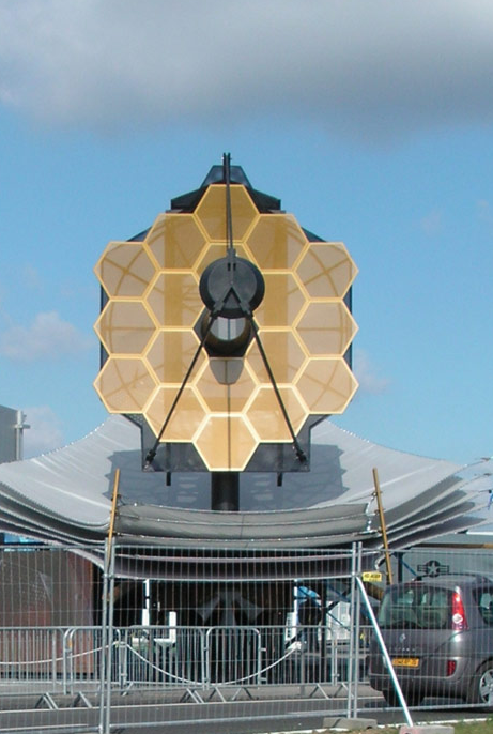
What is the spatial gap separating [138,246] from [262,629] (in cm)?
1125

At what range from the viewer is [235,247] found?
3000 centimetres

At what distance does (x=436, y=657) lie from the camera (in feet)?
59.1

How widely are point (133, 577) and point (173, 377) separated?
752cm

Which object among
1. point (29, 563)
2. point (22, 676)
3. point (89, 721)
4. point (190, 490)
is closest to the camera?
point (89, 721)

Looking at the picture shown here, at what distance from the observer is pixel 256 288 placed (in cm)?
2922

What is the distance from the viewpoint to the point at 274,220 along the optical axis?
30.2m

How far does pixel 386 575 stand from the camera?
75.8 feet

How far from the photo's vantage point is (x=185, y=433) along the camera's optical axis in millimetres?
29868

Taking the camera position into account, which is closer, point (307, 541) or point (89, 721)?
point (89, 721)

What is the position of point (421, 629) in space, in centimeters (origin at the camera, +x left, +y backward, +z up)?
(-225, -1840, -336)

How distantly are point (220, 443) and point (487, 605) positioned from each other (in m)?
12.1

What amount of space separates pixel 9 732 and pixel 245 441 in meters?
14.9

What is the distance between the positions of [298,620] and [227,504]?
190 inches

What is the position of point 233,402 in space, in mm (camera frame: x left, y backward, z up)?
(272, -30190, -757)

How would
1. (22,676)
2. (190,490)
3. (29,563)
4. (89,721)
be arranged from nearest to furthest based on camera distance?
(89,721)
(22,676)
(29,563)
(190,490)

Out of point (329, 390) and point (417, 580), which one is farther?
point (329, 390)

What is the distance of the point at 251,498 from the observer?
111 ft

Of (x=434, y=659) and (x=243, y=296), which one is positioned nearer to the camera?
(x=434, y=659)

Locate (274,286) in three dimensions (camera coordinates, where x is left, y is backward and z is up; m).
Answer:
(-0.59, -30.10, 1.71)

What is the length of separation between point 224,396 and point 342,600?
4935 mm

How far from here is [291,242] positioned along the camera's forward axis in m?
30.2

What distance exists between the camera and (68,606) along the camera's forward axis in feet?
84.7
